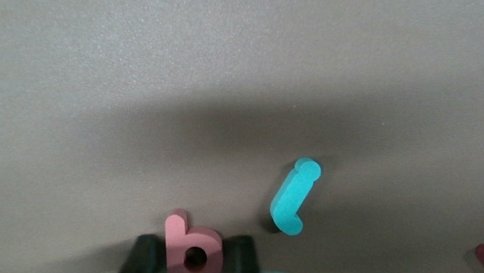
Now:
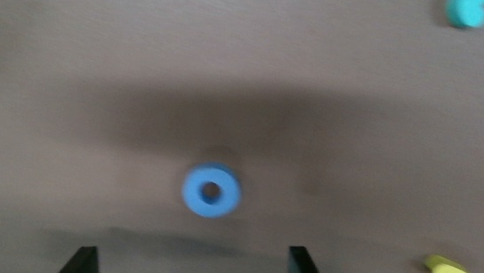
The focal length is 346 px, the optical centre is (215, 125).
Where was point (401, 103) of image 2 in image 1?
out of view
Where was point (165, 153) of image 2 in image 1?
out of view
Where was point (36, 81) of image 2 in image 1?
out of view
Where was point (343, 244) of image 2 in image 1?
out of view
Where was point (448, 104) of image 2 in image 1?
out of view
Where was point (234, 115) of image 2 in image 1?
out of view
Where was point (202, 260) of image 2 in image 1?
out of view
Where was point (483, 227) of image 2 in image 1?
out of view
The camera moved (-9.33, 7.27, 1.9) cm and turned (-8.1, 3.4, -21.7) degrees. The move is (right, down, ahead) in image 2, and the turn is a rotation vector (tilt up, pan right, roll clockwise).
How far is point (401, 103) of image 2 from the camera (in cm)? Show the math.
In image 1: out of view, so can't triangulate
Depth by eye ≈ 15.0 cm
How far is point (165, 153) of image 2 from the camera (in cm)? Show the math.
In image 1: out of view, so can't triangulate
Depth by eye ≈ 15.8 cm
